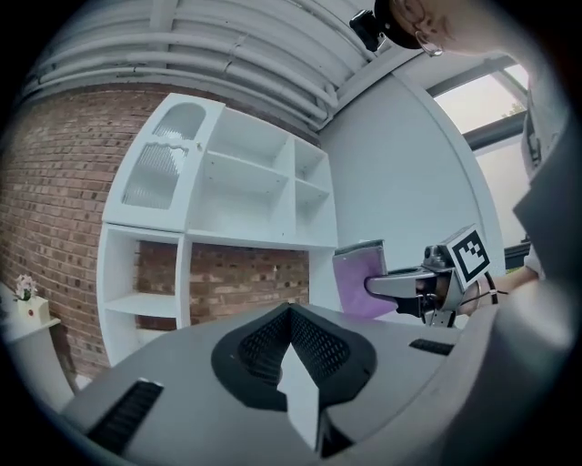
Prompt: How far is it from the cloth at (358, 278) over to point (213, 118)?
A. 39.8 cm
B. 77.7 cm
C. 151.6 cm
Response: B. 77.7 cm

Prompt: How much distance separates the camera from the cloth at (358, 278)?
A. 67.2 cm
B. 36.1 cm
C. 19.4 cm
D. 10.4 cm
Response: C. 19.4 cm

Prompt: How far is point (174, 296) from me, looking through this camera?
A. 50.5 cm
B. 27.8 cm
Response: A. 50.5 cm

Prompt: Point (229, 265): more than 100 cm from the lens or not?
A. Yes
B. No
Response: B. No

